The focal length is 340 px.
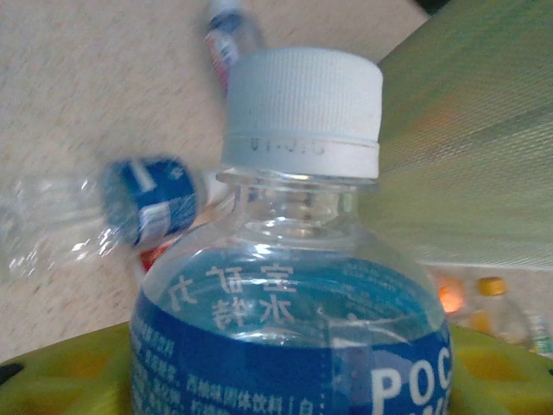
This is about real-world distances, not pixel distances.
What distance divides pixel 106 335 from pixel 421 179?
250mm

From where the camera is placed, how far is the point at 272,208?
0.246 ft

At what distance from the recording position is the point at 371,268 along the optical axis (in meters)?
0.068

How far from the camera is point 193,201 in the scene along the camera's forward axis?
0.802ft

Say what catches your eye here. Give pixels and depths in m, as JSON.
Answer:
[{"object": "loose yellow-green bag", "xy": [484, 130], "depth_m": 0.216}, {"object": "blue-labelled bottle", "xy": [294, 346], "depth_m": 0.052}, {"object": "white cap", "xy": [301, 104], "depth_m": 0.068}]

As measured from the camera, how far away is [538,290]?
53.3cm

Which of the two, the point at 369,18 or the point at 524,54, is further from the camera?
the point at 369,18

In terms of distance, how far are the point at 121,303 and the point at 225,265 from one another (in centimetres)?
22.9

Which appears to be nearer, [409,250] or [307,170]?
[307,170]

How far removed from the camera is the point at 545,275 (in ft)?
1.808

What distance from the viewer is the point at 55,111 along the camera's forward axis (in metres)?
0.259

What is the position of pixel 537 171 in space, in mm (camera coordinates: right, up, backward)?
(156, 21, -199)

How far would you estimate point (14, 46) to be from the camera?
253 millimetres

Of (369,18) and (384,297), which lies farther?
(369,18)

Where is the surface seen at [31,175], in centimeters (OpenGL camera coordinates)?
(-18.0, 2.3, -24.4)

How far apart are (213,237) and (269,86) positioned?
0.113ft

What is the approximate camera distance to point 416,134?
26.7cm

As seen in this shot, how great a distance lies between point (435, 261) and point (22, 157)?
0.354 meters
